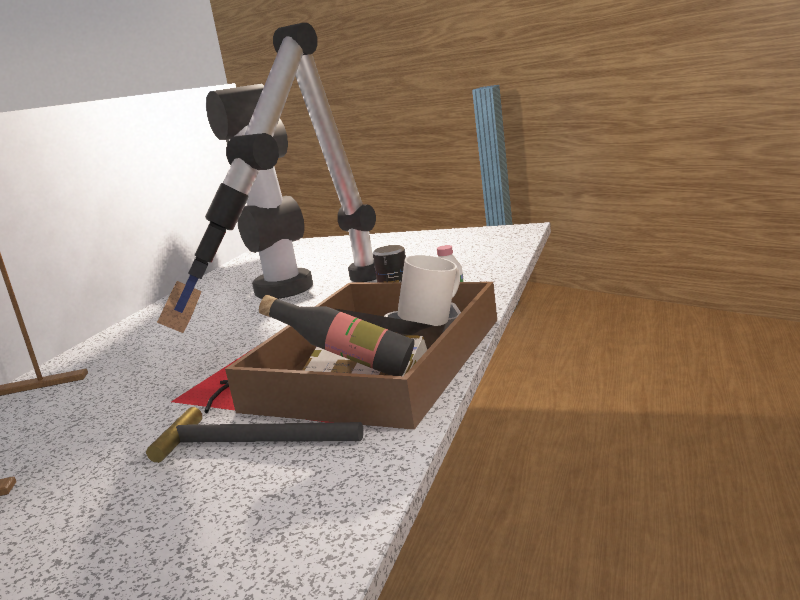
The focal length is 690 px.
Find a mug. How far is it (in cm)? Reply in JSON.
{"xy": [427, 289], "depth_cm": 110.2}
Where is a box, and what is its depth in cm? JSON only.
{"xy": [174, 315], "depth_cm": 118.3}
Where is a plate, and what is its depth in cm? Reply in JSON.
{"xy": [389, 322], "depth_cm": 105.3}
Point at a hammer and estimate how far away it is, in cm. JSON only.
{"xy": [247, 433], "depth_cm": 95.0}
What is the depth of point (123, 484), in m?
0.91
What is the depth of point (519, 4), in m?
3.47
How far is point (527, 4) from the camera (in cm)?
344.1
